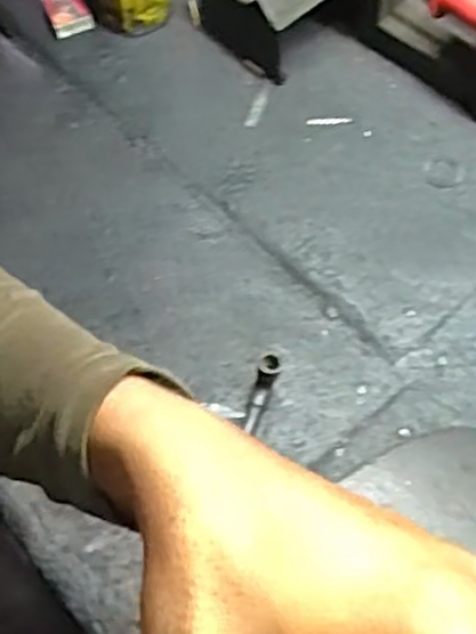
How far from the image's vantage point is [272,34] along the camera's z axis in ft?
2.519

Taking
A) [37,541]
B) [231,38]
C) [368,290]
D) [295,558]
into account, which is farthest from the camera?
[231,38]

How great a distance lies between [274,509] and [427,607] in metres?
0.045

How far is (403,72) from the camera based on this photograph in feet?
2.597

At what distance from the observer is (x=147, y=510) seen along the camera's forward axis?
23.2cm

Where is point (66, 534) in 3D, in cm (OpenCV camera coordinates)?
(-11.9, 15.0, 58.7)

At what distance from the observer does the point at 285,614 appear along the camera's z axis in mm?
203

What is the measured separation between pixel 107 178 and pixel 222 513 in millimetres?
550

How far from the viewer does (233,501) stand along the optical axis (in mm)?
227

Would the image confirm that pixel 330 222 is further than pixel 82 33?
No

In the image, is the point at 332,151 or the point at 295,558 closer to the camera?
the point at 295,558

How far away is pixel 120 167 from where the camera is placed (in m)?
0.742

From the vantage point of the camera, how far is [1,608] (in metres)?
1.424

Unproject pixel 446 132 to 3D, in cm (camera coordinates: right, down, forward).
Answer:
(18.8, -16.6, 74.8)

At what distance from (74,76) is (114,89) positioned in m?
0.048

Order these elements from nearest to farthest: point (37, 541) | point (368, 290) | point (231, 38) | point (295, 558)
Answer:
1. point (295, 558)
2. point (37, 541)
3. point (368, 290)
4. point (231, 38)

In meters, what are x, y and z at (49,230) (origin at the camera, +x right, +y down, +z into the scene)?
(-0.168, -0.077, 0.730)

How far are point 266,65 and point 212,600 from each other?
2.206 feet

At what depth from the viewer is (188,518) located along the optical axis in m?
0.223

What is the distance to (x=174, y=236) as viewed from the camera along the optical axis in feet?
2.339

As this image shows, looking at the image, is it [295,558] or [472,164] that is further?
[472,164]

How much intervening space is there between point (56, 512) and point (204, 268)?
22.8cm
